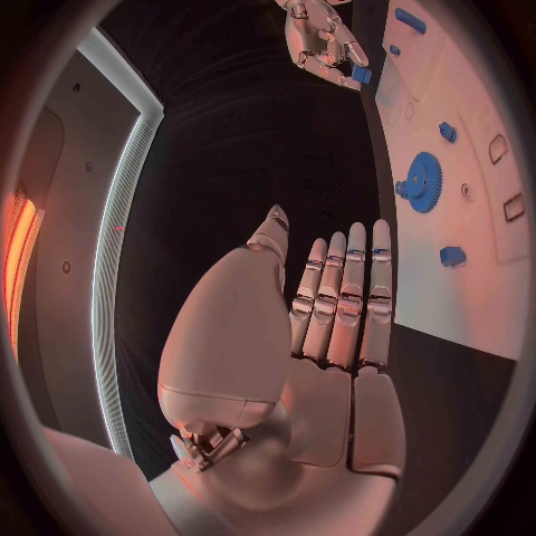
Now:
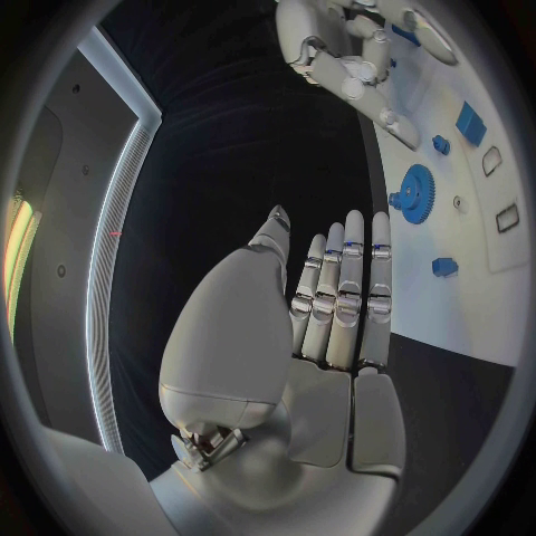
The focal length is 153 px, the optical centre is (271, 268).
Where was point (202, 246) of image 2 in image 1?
[207, 238]
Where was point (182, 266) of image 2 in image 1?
[187, 259]
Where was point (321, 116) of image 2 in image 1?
[324, 105]
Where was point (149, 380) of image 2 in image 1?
[155, 372]
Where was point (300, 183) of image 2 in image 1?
[305, 173]
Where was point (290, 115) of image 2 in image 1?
[294, 105]
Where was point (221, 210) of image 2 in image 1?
[225, 202]
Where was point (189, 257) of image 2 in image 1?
[193, 249]
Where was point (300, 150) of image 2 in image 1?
[305, 139]
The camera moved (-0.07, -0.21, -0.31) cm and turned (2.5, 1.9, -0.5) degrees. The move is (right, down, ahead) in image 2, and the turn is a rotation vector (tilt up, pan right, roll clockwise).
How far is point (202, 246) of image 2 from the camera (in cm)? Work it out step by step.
Same point in image 1: (207, 238)
Lens distortion: small
Without the rotation = (207, 238) rotated by (-2.5, -1.9, 0.5) degrees = (202, 244)
Parallax in y = 244 − 246 = -2 px, too small to triangulate
Estimated depth ≈ 70.8 cm
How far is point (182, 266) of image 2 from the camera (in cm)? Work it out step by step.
Same point in image 1: (187, 259)
Lens distortion: too large to triangulate
Estimated depth ≈ 72.6 cm
